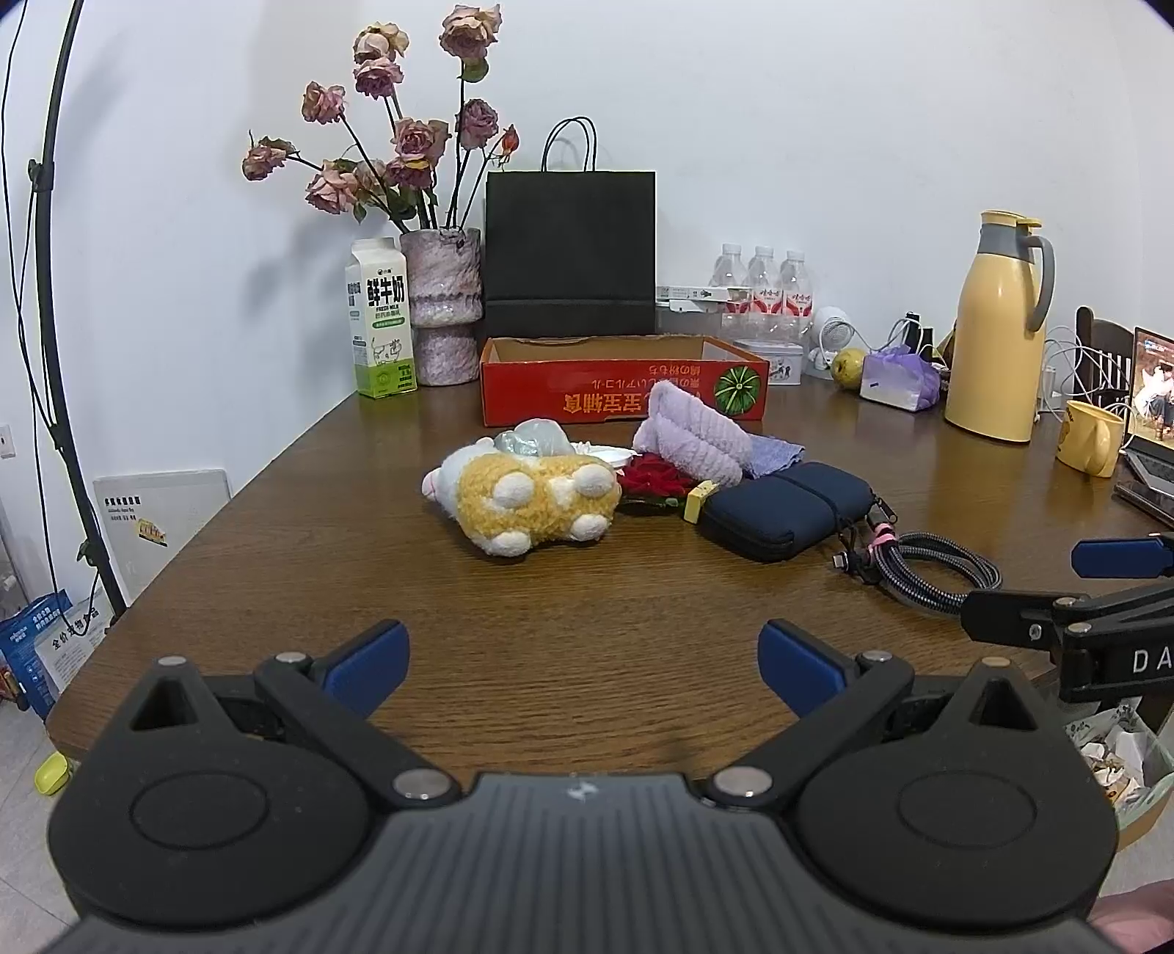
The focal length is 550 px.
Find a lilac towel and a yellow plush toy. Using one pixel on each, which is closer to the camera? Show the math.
Lilac towel: at (687, 432), depth ~ 37.5 cm
Yellow plush toy: at (511, 501), depth ~ 30.7 cm
Comparison: 30.7 < 37.5
Answer: yellow plush toy
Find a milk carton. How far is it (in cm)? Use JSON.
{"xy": [376, 273], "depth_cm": 69.0}
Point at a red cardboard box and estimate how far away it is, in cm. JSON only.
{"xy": [560, 379], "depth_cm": 57.6}
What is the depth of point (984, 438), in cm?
59.4
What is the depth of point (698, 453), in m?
0.377
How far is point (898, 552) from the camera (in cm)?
29.4
